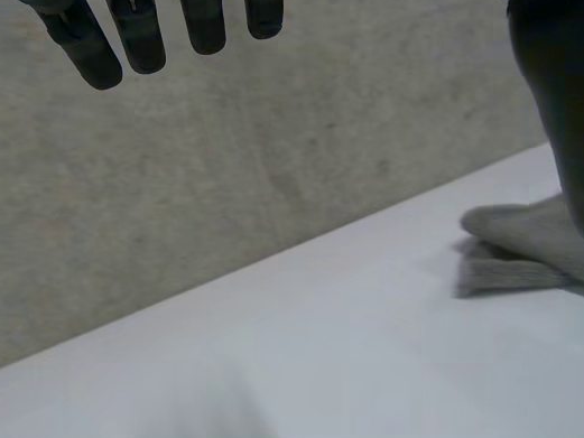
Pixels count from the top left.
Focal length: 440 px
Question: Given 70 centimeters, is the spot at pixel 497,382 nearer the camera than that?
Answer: Yes

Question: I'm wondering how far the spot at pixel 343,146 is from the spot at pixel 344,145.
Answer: My estimate is 0.3 centimeters.

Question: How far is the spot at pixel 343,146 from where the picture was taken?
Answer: 73.4 centimeters from the camera.

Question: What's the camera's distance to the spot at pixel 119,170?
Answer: The spot at pixel 119,170 sits about 61.2 centimeters away.

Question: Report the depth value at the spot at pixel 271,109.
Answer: It's about 68.0 centimeters away.

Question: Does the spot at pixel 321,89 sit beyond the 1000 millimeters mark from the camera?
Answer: No

